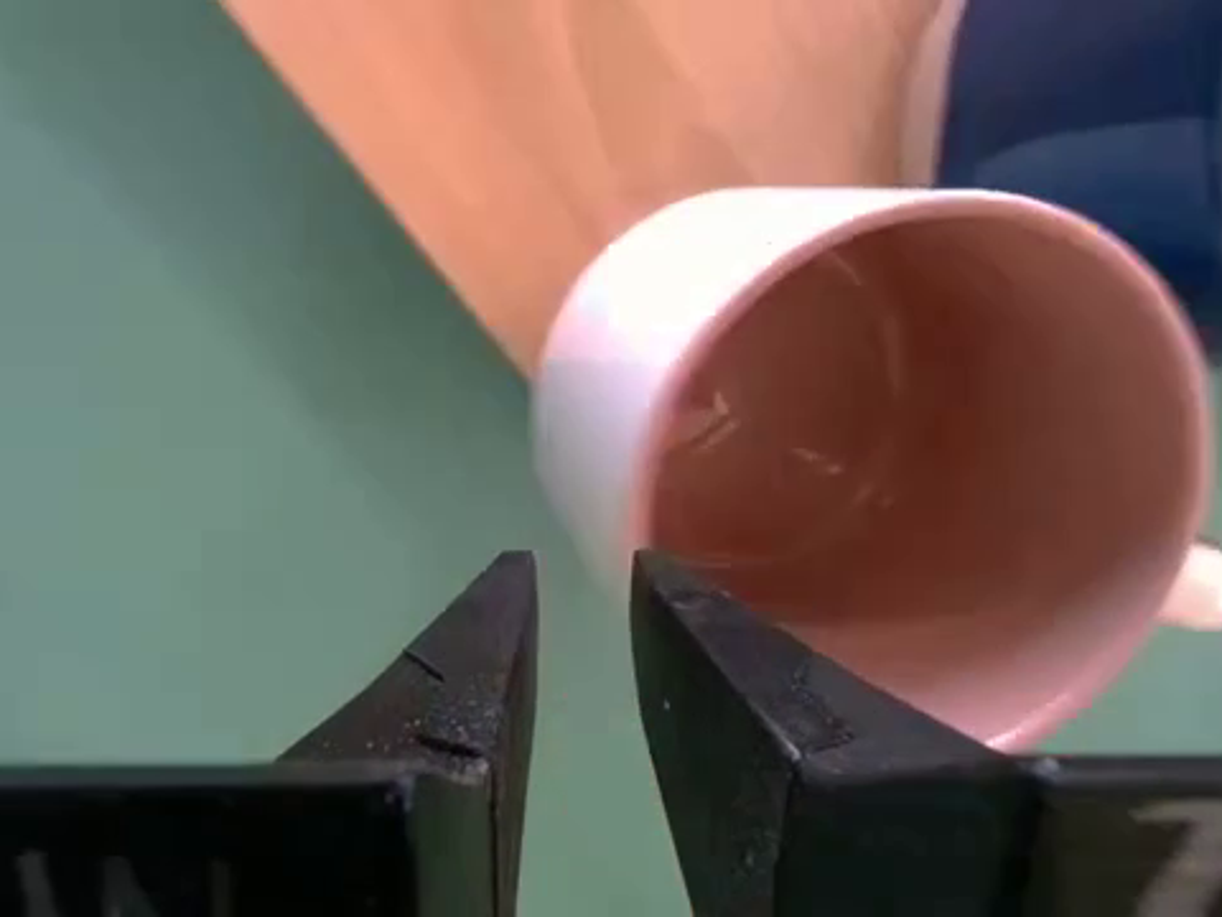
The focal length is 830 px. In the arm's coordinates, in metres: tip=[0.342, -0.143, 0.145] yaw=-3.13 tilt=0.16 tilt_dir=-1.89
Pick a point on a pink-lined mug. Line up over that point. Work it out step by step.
Pink-lined mug: pixel (869, 393)
Where the gripper would land: (572, 520)
Offset right in the image ≈ 0.079 m
Offset up in the image ≈ 0.013 m
Image right, in the arm's axes = (cos(yaw), sin(yaw)) = (cos(-3.13), sin(-3.13)) = (-1.000, -0.012)
Image up, in the arm's axes = (-sin(yaw), cos(yaw)) = (0.012, -1.000)
Move = offset right × image right + offset up × image up = 0.079 × (-1.000, -0.012) + 0.013 × (0.012, -1.000) = (-0.079, -0.014) m
Target = tip + move = (0.342, -0.143) + (-0.079, -0.014) = (0.263, -0.157) m
Length of the move = √((-0.079)² + (-0.014)²) = 0.080 m
Already lined up (within 0.02 m)? 0.080 ≥ 0.02, so no
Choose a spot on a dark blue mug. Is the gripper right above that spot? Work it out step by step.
Dark blue mug: pixel (1146, 110)
Where the gripper would land: (572, 520)
Offset right in the image ≈ 0.101 m
Offset up in the image ≈ 0.070 m
Image right, in the arm's axes = (cos(yaw), sin(yaw)) = (cos(-3.13), sin(-3.13)) = (-1.000, -0.012)
Image up, in the arm's axes = (-sin(yaw), cos(yaw)) = (0.012, -1.000)
Move = offset right × image right + offset up × image up = 0.101 × (-1.000, -0.012) + 0.070 × (0.012, -1.000) = (-0.100, -0.071) m
Target = tip + move = (0.342, -0.143) + (-0.100, -0.071) = (0.242, -0.214) m
Length of the move = √((-0.100)² + (-0.071)²) = 0.123 m
Lined up (within 0.02 m)? 0.123 ≥ 0.02, so no
